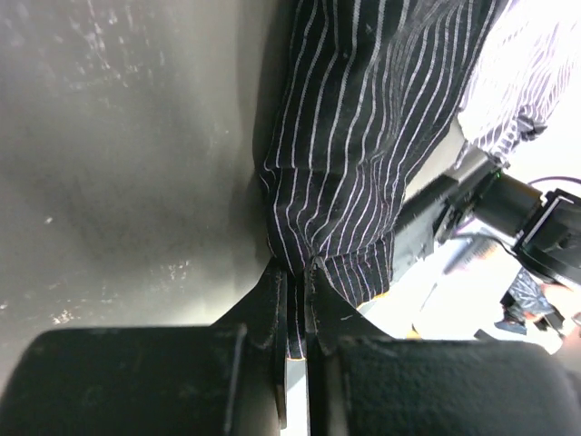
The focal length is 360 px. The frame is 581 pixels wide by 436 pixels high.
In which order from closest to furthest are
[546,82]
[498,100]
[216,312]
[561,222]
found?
[216,312]
[498,100]
[546,82]
[561,222]

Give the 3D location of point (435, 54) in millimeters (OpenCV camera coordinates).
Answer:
(47, -55, 118)

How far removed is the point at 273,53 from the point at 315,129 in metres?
0.024

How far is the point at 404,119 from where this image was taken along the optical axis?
0.133 m

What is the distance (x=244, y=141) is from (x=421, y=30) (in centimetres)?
6.4

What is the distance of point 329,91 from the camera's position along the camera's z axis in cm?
10.0

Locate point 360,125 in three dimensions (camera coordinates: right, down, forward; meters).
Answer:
(0.020, -0.028, 0.108)

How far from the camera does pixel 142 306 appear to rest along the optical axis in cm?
11.4

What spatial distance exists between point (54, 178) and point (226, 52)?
0.154ft

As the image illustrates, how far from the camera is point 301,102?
10.2 centimetres

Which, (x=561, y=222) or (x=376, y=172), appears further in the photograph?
(x=561, y=222)

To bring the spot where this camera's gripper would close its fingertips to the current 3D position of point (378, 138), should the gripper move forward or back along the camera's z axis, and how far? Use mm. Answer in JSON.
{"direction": "back", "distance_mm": 35}

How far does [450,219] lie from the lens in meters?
0.398

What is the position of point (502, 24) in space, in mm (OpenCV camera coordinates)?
(111, -104, 188)

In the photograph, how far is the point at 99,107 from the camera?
70 mm

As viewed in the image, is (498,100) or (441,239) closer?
(498,100)

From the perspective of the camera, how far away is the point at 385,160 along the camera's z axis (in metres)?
0.143

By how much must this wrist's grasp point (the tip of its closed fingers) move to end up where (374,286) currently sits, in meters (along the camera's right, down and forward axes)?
(0.037, 0.013, 0.021)

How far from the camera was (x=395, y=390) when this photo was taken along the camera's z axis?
3.0 cm

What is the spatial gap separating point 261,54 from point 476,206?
0.395m

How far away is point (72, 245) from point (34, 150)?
26 millimetres

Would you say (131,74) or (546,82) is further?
(546,82)

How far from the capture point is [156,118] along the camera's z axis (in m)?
0.080

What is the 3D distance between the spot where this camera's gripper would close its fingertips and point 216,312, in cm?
4.1

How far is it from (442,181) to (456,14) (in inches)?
9.55

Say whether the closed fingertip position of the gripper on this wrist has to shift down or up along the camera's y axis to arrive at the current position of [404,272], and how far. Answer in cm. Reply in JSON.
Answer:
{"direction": "down", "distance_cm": 4.1}

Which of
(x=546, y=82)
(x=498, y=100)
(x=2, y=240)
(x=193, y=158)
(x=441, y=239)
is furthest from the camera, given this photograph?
(x=441, y=239)
